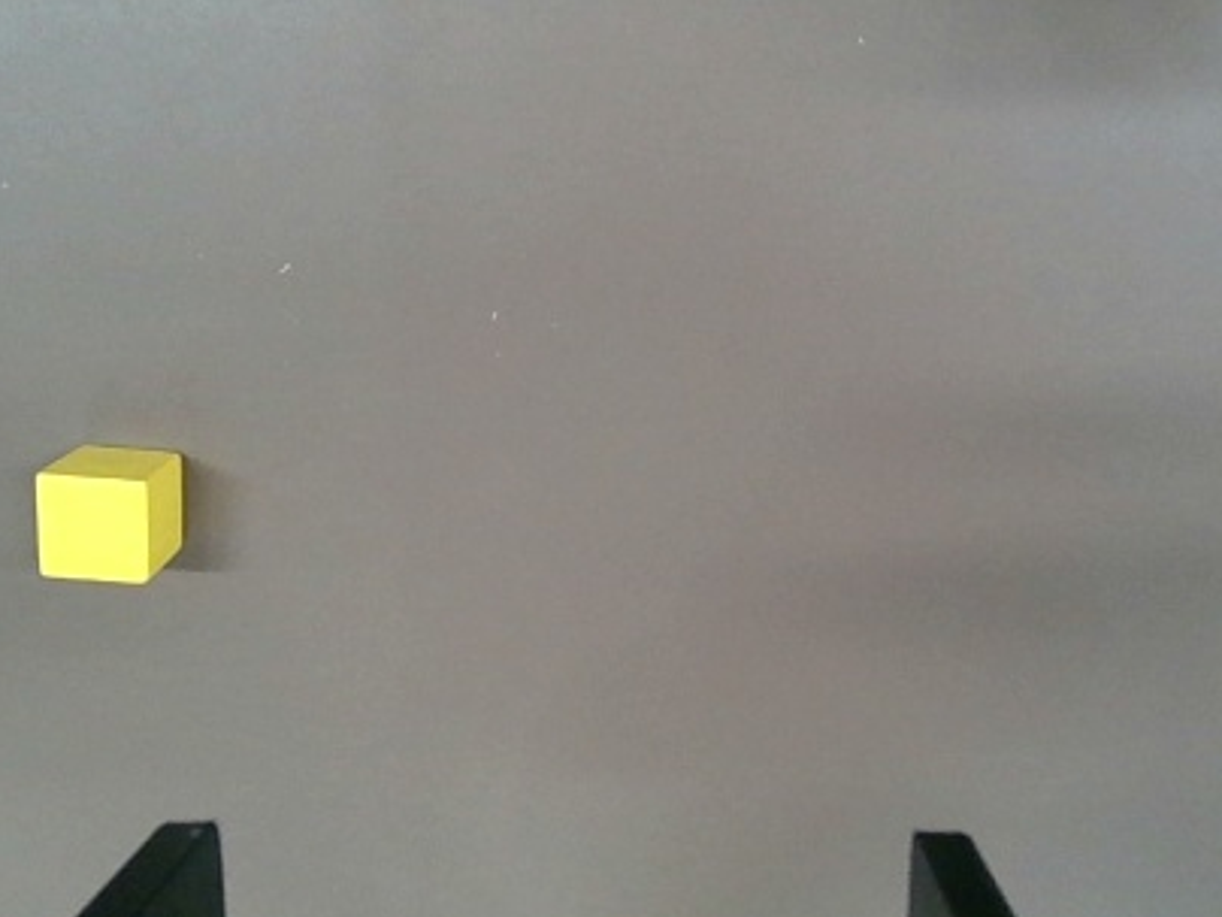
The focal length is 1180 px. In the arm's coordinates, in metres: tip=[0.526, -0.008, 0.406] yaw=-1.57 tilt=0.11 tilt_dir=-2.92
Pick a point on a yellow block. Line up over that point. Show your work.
Yellow block: pixel (107, 503)
Spot straight below the gripper: (602, 367)
Error right in the image ≈ -0.222 m
Error up in the image ≈ -0.050 m
Image right, in the arm's axes = (cos(yaw), sin(yaw)) = (cos(-1.57), sin(-1.57)) = (0.001, -1.000)
Image up, in the arm's axes = (-sin(yaw), cos(yaw)) = (1.000, 0.001)
Move = error right × image right + error up × image up = -0.222 × (0.001, -1.000) + (-0.050) × (1.000, 0.001) = (-0.050, 0.222) m
Goal = tip + move = (0.526, -0.008) + (-0.050, 0.222) = (0.476, 0.214) m
Length of the move = √((-0.050)² + 0.222²) = 0.228 m
Lined up to begin with (within 0.02 m)? 0.228 ≥ 0.02, so no
